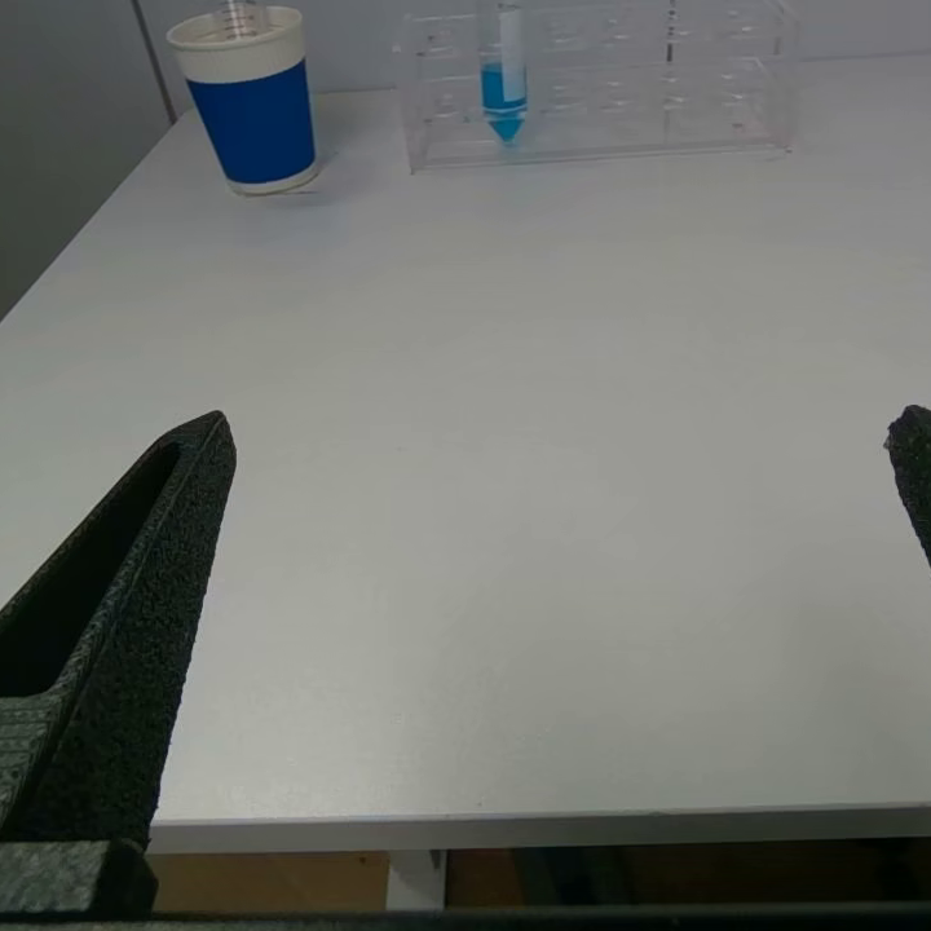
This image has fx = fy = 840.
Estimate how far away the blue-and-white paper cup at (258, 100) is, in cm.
48.4
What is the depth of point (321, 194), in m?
0.514
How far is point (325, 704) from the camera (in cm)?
24.4
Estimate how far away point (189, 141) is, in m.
0.600
